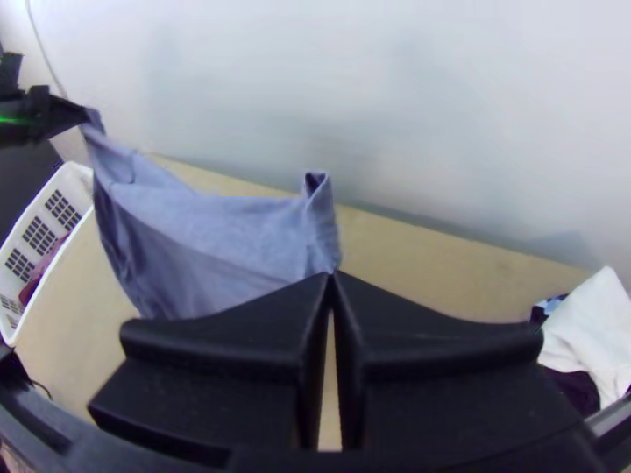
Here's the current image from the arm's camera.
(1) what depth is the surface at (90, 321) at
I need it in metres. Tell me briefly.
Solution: Estimated at 0.458 m.
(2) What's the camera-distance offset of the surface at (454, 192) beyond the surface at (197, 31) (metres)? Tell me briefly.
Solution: Roughly 0.114 m farther from the camera.
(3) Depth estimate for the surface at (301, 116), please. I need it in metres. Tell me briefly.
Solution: The surface at (301, 116) sits about 0.471 m away.
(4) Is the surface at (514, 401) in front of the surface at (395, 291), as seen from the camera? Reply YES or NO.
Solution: YES
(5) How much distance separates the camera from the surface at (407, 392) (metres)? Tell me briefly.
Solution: Approximately 0.038 m.
